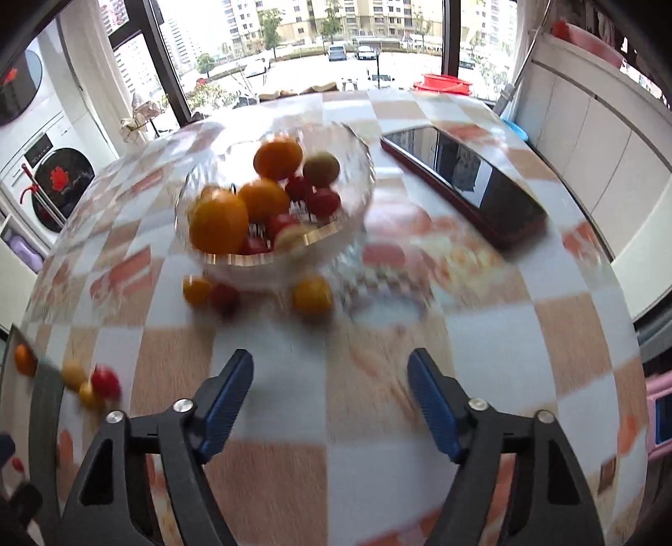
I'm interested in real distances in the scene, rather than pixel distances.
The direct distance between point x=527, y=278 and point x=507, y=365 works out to 6.4 cm.
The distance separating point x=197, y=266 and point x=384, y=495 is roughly 18.5 cm.
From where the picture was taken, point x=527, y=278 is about 13.4 cm away.
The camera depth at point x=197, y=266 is 17.1 cm.
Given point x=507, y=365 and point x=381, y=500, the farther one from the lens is point x=507, y=365.
